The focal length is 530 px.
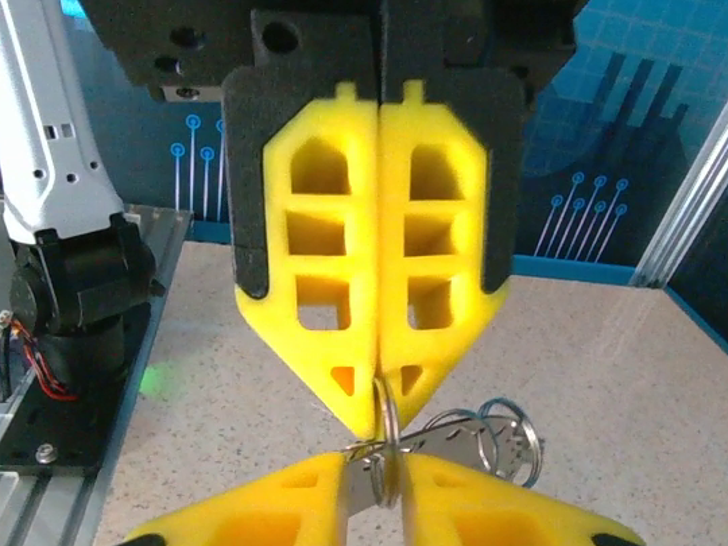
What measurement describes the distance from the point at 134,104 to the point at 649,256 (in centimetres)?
79.7

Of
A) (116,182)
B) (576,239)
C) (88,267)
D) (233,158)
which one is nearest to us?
(233,158)

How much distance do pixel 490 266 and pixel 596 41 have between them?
0.69m

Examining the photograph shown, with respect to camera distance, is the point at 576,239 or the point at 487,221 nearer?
the point at 487,221

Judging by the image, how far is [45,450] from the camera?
1.217 feet

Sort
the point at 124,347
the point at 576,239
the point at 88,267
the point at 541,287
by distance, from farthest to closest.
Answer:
the point at 576,239
the point at 541,287
the point at 124,347
the point at 88,267

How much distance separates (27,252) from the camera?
350 millimetres

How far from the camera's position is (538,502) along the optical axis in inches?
2.75

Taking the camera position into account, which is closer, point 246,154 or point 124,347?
point 246,154

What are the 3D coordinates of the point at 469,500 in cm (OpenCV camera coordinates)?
(1.4, 3.1, 7.1)

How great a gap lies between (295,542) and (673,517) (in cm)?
50.0

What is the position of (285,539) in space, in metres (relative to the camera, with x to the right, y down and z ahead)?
(-0.011, 0.036, 0.071)

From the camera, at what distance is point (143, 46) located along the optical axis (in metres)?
0.10

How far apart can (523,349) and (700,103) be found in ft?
1.47

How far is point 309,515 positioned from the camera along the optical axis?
0.223 feet

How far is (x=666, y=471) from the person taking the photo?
485 millimetres

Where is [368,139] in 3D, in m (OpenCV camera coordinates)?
(0.001, -0.023, 0.090)

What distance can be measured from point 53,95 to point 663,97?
0.73m

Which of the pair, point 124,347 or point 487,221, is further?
point 124,347

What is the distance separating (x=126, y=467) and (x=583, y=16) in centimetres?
69.1

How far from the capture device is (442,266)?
0.317ft

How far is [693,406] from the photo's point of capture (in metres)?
0.58

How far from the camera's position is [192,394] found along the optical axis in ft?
1.49
